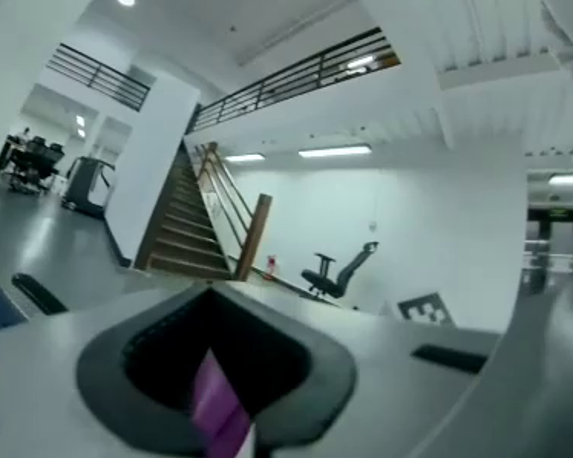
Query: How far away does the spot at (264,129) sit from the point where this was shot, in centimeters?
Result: It's roughly 326.1 cm from the lens.
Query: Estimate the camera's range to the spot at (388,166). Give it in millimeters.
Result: About 3118 mm from the camera.
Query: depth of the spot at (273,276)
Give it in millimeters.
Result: 3710 mm or so.
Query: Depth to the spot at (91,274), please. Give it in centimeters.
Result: The depth is 146.2 cm.
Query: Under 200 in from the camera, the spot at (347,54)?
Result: Yep.
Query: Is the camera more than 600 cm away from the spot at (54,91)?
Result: Nope.
